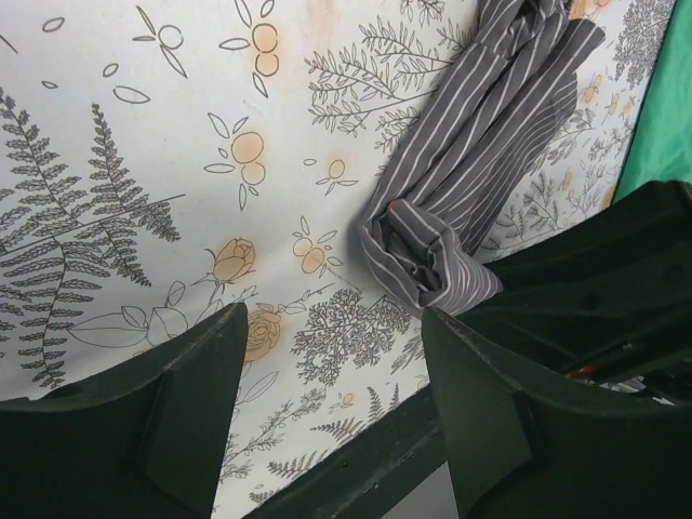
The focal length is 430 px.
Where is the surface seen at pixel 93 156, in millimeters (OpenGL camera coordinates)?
(-72, 32, -124)

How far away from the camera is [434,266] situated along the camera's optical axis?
179 millimetres

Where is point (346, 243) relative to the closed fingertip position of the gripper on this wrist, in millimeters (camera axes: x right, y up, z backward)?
(6, 27, -52)

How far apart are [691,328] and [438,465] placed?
0.255m

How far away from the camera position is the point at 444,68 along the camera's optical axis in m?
0.198

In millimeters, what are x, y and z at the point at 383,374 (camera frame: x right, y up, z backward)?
(29, -69, -265)

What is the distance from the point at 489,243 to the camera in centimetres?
28.4

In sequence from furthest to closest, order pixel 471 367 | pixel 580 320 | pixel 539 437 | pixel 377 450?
pixel 377 450 → pixel 580 320 → pixel 471 367 → pixel 539 437

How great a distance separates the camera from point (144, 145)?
0.131 m

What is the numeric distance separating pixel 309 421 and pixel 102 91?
18.8cm

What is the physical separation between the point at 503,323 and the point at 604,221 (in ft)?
0.225

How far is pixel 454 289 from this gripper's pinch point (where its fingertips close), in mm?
60

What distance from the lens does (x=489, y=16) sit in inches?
7.70

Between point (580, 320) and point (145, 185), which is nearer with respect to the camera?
point (145, 185)

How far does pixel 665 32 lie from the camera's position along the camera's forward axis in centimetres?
32.7

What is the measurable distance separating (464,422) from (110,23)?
13.9cm

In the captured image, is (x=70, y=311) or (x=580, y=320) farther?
(x=580, y=320)

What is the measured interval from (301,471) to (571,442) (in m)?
0.226

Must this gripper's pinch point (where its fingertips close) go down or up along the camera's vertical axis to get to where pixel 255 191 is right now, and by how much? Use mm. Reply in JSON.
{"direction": "up", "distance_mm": 45}

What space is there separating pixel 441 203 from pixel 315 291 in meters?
0.076

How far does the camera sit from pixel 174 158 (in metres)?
0.138

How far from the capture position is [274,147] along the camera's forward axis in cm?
15.9

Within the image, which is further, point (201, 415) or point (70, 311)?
point (70, 311)

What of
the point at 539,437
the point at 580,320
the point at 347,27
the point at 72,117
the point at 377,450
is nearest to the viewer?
the point at 539,437

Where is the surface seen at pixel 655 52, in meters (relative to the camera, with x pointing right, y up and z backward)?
(0.251, 0.166, -0.330)

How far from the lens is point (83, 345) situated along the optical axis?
0.469 feet

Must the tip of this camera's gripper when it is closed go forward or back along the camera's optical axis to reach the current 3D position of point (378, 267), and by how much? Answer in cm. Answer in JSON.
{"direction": "forward", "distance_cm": 4.3}
